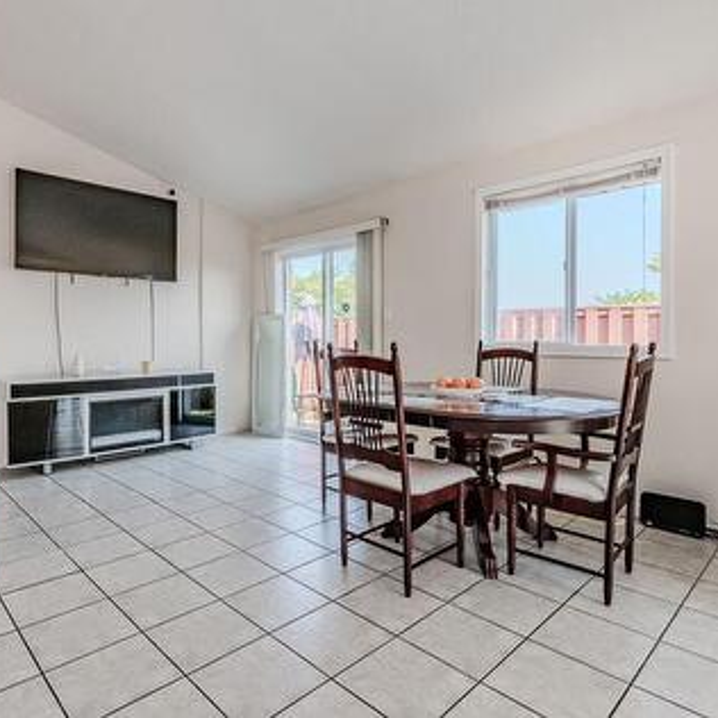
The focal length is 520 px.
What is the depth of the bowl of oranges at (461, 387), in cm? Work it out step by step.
Edges: (432, 387), (485, 387)
True size ≈ 29.4 cm
Apparent size = 485 - 432 = 53 px
Depth = focal length × true size / apparent size = 520 × 29.4 / 53 = 288.5 cm
